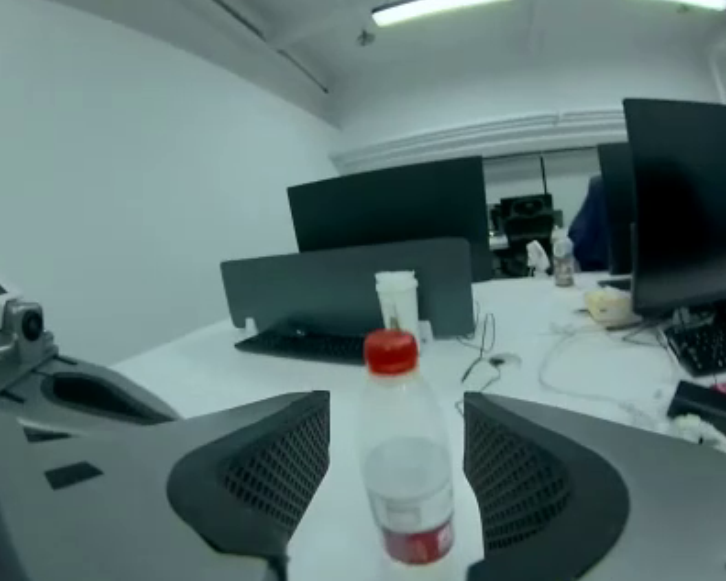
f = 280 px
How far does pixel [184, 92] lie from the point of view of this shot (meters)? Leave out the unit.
1.49
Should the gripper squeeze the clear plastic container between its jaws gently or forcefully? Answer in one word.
Gently
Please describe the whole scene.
A gripper with two dark, mesh-textured jaws is open around a clear plastic bottle on a white table. Behind it are a dark keyboard, a white container, dark panels and some loose cables. Black monitors and other desk items stand on the right, and the walls are white.
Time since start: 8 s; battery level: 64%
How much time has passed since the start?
8 seconds
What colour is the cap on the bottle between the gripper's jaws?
The cap is red.
